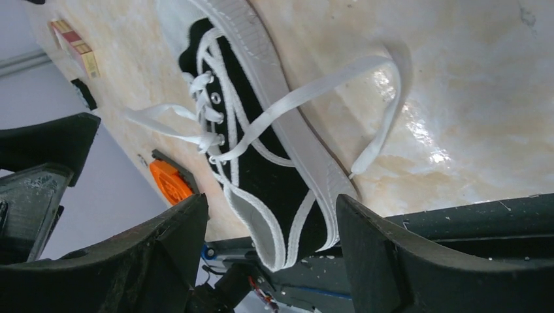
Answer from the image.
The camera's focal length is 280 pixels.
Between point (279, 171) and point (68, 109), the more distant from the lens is point (68, 109).
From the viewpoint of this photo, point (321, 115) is 219 mm away.
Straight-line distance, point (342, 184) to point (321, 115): 58 mm.
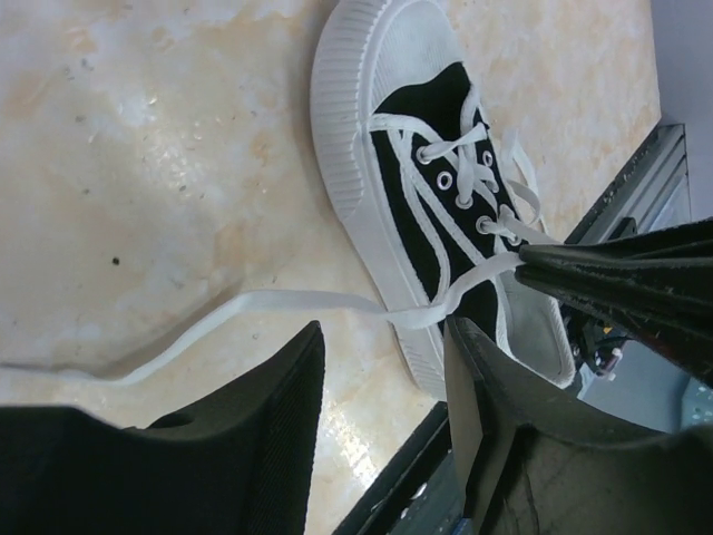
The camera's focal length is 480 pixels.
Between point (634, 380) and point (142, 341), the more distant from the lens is point (634, 380).
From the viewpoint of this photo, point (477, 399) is 91 mm away.
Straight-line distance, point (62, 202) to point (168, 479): 164 mm.
